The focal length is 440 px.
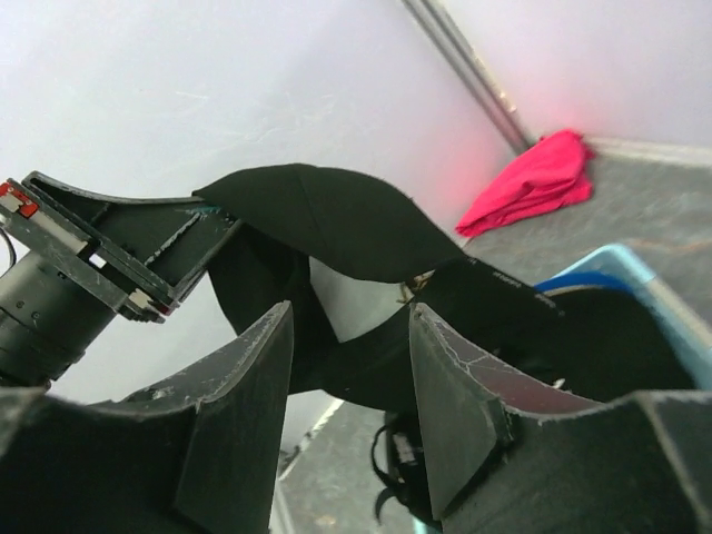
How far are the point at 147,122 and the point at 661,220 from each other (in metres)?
0.656

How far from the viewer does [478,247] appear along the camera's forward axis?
707mm

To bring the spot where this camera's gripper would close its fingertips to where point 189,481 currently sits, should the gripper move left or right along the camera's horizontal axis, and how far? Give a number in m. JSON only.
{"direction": "left", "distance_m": 0.021}

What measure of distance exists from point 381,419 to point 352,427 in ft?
0.193

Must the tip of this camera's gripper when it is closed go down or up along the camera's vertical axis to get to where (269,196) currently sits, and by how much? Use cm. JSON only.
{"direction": "up", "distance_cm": 6.0}

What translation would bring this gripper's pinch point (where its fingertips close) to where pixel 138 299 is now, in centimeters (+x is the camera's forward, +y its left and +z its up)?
(7.1, 10.9, 0.1)

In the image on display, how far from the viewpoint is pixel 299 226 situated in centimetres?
25.4

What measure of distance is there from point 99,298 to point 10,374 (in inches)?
2.25

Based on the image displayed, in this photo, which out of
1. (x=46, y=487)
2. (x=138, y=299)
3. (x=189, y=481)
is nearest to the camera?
(x=46, y=487)

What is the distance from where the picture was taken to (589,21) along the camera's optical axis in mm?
482

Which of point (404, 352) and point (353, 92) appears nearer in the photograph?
point (404, 352)

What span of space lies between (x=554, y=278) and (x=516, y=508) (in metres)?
0.412

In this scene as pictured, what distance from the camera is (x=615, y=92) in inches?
21.22

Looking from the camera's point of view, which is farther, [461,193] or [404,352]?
[461,193]

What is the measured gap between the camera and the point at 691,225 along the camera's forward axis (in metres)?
0.472

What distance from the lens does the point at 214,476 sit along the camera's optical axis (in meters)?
0.067

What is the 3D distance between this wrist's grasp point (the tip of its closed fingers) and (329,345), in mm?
153

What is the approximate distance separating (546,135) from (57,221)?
28.80 inches

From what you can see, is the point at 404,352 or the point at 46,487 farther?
the point at 404,352

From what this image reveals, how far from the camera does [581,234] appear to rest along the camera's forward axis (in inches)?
22.57

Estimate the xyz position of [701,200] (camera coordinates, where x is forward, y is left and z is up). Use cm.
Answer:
(48.1, -38.7, 7.6)

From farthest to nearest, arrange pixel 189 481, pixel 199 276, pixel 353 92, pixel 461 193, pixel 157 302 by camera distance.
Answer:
pixel 461 193 > pixel 353 92 > pixel 199 276 > pixel 157 302 > pixel 189 481

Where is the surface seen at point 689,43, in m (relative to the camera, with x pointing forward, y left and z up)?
(0.417, -0.323, 0.217)

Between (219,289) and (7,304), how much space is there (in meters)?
0.108

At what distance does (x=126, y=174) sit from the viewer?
1.925ft

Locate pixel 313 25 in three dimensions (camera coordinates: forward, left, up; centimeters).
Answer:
(61.8, 6.1, 34.9)

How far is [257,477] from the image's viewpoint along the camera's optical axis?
0.313ft
